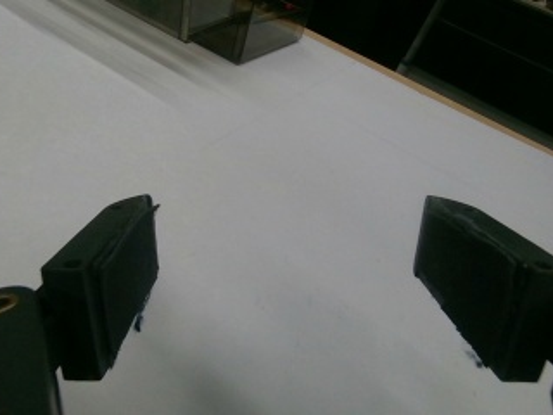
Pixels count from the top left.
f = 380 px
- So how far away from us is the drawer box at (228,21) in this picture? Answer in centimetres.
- About 28.8 centimetres.
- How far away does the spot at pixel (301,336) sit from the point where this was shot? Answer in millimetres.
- 155 millimetres, roughly.
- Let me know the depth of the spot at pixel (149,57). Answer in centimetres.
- About 28.7 centimetres.
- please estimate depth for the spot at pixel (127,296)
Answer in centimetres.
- It's about 7.8 centimetres away.
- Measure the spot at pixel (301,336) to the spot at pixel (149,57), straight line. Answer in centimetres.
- roughly 24.1 centimetres
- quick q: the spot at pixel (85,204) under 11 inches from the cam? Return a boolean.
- True
